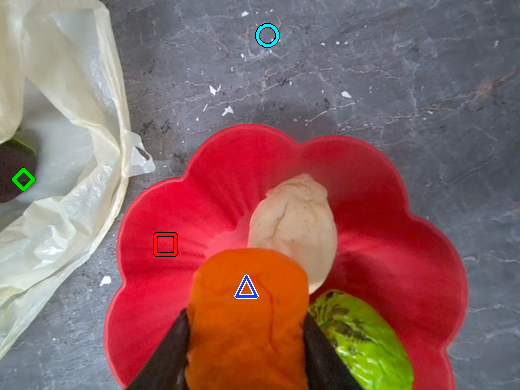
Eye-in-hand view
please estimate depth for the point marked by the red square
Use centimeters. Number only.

18

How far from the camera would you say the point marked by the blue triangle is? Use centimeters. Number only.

8

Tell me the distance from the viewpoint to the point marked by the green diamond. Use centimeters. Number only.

20

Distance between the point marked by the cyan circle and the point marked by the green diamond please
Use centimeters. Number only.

27

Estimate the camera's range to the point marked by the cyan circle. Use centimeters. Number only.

21

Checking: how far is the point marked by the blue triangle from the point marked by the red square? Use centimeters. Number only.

13

